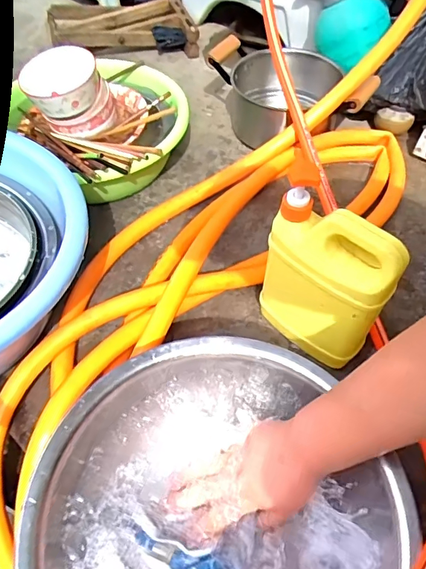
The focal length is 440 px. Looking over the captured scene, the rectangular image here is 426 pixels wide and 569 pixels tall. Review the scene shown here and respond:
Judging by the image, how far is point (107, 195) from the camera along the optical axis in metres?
0.734

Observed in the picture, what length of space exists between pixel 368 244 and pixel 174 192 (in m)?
0.444

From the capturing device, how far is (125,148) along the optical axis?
2.275ft

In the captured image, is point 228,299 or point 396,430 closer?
point 396,430

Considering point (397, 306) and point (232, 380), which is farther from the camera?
point (397, 306)

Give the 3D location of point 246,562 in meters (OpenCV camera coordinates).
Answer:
(0.032, 0.261, 0.415)

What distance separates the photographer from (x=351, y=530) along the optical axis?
418 mm

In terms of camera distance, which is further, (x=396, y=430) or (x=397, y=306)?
(x=397, y=306)

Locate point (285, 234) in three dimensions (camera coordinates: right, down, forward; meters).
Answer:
(0.080, -0.055, 0.485)

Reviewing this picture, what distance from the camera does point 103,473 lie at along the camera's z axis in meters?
0.462

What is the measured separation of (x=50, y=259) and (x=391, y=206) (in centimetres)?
56.0

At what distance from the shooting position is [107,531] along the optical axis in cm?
42.6

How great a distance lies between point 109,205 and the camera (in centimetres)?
76.5

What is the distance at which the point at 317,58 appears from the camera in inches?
34.03

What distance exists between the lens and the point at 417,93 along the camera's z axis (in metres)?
0.799

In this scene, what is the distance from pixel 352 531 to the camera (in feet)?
1.370

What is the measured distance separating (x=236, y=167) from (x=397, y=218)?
0.942ft

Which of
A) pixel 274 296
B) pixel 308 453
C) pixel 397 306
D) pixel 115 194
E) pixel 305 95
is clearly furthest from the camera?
pixel 305 95

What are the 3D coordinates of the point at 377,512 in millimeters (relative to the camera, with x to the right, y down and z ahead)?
(160, 222, 429)

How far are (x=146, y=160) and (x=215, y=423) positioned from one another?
16.10 inches

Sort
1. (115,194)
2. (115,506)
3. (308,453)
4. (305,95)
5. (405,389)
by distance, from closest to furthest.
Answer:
(405,389) → (308,453) → (115,506) → (115,194) → (305,95)

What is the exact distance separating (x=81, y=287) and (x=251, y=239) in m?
0.280

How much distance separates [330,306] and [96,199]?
0.450 m
